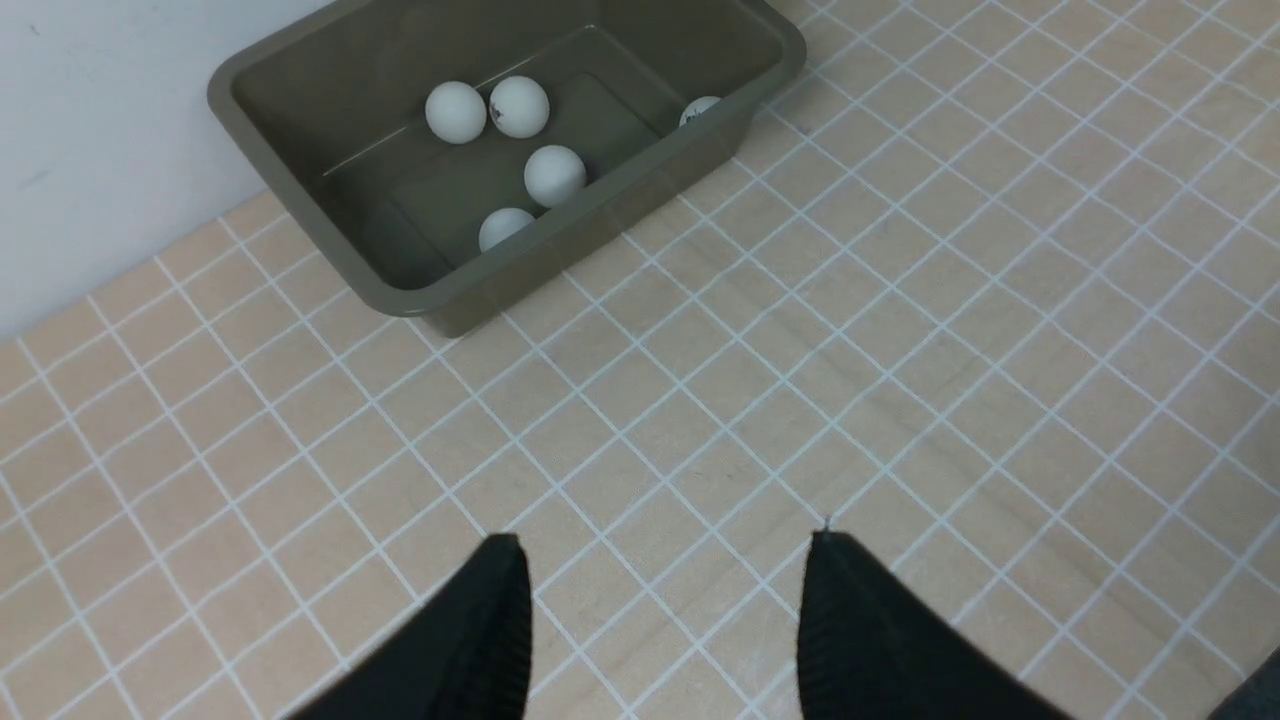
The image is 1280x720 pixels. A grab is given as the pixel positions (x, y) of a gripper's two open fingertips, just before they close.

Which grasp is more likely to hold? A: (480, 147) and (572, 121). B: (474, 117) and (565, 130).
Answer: A

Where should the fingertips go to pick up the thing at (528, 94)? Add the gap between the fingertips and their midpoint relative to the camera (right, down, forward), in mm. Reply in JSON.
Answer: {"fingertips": [[487, 132], [559, 124]], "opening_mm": 49, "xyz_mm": [-83, -167, 621]}

